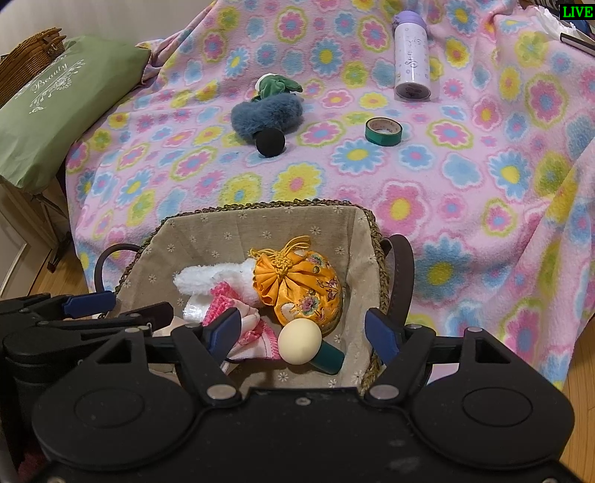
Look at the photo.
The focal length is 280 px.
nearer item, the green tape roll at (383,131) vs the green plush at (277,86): the green tape roll
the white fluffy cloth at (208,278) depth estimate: 0.250m
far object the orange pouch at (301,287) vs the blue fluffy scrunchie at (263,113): the blue fluffy scrunchie
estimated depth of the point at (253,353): 0.215m
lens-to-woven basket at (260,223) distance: 0.274m
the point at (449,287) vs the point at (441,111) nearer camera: the point at (449,287)
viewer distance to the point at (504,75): 0.255m
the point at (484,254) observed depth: 0.219m
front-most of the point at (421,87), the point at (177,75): the point at (421,87)
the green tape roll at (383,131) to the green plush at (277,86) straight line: 0.214m
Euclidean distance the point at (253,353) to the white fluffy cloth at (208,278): 0.084m
